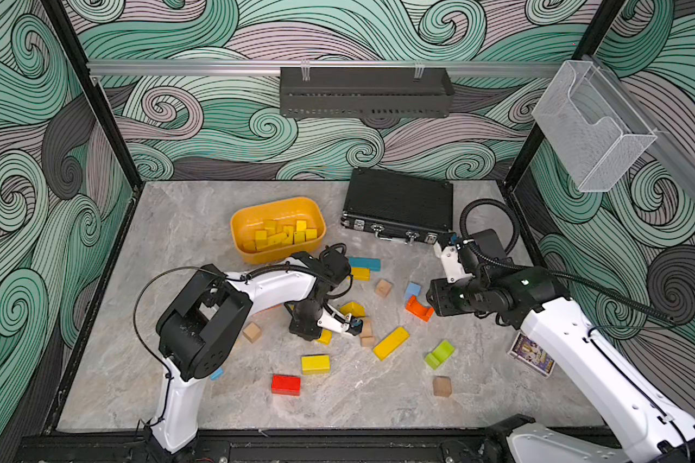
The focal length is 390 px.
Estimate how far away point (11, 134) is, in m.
0.758
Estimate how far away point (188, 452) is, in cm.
66.1
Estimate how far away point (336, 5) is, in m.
0.870
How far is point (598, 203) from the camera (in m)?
0.919
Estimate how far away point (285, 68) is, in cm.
95.5
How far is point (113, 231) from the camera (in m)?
1.143
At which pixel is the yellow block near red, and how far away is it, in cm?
(309, 365), 84.8 cm
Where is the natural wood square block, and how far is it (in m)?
(383, 287), 0.973 m
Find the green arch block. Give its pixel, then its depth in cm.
(438, 356), 86.7 cm
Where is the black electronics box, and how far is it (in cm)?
(372, 196), 115.3 cm
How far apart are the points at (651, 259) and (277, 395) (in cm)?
80.2
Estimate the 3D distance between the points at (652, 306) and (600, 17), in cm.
62.6
